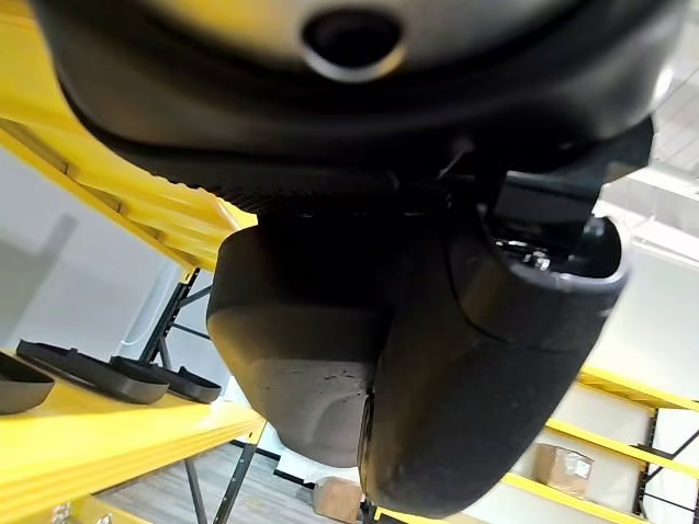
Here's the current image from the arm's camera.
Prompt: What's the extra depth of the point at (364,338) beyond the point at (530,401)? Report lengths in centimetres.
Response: 3.0

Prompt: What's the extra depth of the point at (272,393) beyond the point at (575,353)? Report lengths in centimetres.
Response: 5.5

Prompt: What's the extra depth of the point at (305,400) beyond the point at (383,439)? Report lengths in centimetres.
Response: 2.4

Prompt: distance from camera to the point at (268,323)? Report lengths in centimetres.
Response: 9.6

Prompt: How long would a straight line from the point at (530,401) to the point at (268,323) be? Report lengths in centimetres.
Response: 6.9

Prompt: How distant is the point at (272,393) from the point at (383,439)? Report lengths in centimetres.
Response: 4.2

